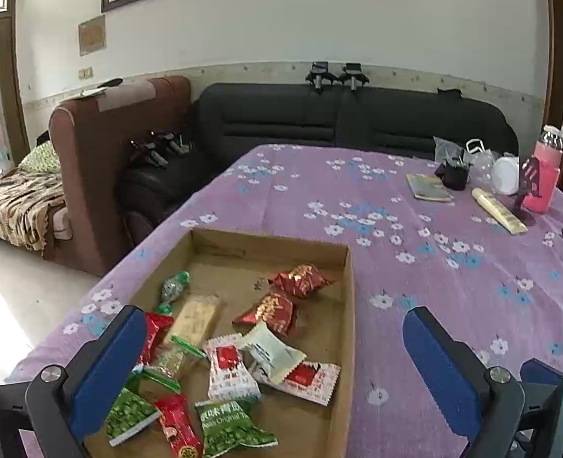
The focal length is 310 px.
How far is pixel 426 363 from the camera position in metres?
0.089

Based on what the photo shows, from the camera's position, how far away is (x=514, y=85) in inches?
52.73

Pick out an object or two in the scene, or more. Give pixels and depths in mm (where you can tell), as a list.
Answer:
- beige bar (196,318): 288 mm
- shallow cardboard box (345,323)

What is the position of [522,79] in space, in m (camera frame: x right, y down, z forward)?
(1.516, -0.910, 1.297)

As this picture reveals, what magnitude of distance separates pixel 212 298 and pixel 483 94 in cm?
192.9

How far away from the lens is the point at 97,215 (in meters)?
1.245

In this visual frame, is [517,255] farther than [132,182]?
No

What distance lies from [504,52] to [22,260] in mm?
3366

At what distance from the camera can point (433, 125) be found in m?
1.409

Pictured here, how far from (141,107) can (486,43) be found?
2001 millimetres

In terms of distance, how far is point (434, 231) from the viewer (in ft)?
1.464

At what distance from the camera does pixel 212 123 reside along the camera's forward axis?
5.410 feet

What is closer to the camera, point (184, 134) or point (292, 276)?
point (292, 276)

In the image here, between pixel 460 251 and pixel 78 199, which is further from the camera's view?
pixel 78 199

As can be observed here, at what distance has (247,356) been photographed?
0.800 ft

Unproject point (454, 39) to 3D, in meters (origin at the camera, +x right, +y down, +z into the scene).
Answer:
(1.017, -1.086, 1.327)

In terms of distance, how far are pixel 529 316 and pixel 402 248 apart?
0.209 metres

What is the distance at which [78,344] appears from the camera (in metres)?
0.247
